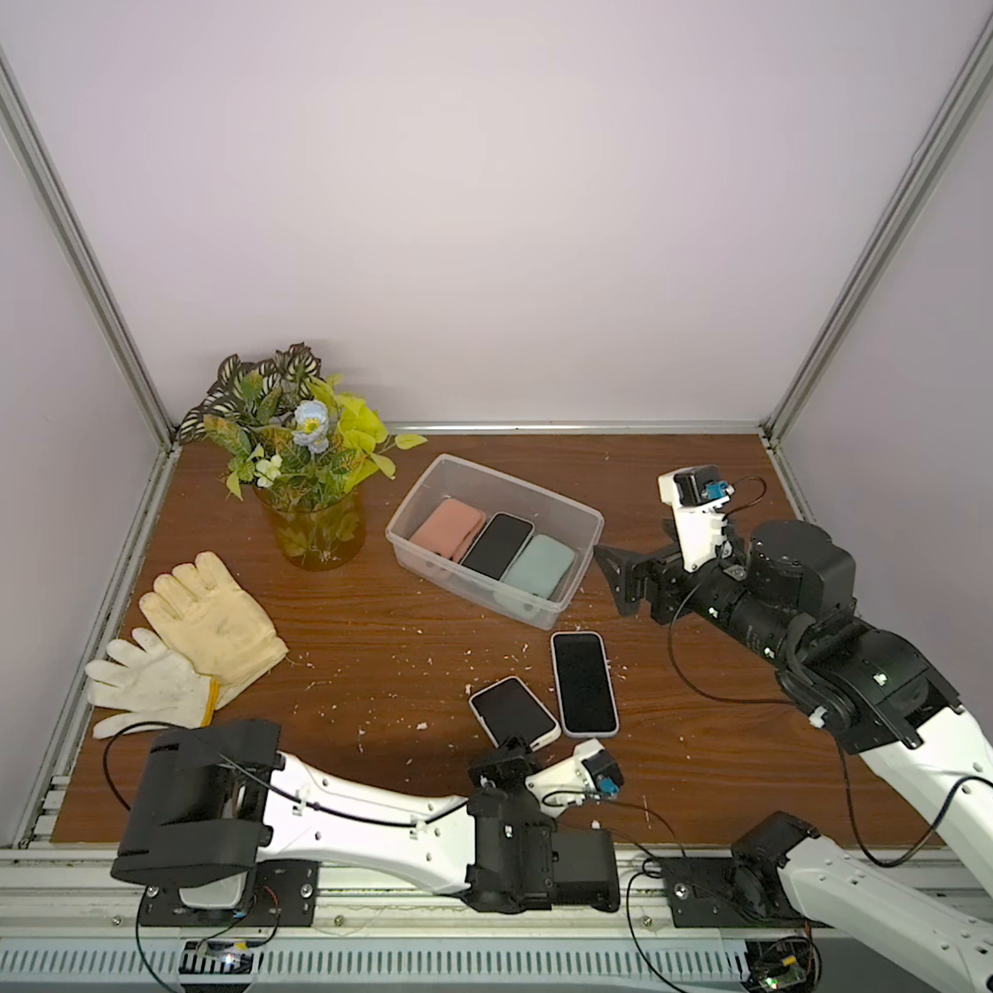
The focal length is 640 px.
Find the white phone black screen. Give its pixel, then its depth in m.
(582, 668), 0.920 m
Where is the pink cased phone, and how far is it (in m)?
(450, 530), 1.066 m
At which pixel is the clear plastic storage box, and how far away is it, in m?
(508, 546), 1.048 m
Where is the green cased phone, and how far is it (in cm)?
(542, 558), 103.6 cm
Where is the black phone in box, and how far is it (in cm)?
(495, 551), 104.6 cm
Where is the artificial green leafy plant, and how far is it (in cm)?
(298, 439), 87.0 cm
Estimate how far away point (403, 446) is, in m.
0.901
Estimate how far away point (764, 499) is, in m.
1.133
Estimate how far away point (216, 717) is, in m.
0.889
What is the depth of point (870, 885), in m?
0.576
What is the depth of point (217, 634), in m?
0.959
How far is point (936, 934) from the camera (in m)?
0.505
